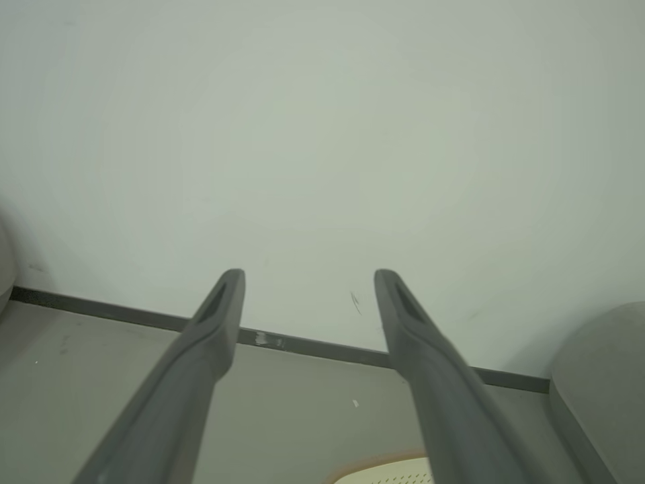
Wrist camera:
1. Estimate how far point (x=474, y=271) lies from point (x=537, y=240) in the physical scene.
In the real scene, point (x=537, y=240) and point (x=474, y=271) are separated by 12.3 centimetres, point to point.
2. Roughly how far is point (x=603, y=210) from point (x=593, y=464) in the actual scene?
The direct distance between point (x=603, y=210) and point (x=593, y=464) works out to 46.0 centimetres.
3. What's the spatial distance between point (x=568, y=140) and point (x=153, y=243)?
The Euclidean distance from point (x=568, y=140) to point (x=153, y=243) measures 76.0 centimetres.
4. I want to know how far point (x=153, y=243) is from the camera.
Point (x=153, y=243) lies at roughly 65.9 centimetres from the camera.
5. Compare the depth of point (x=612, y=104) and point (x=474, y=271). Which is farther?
In this photo, of point (x=612, y=104) and point (x=474, y=271), the more distant one is point (x=474, y=271).
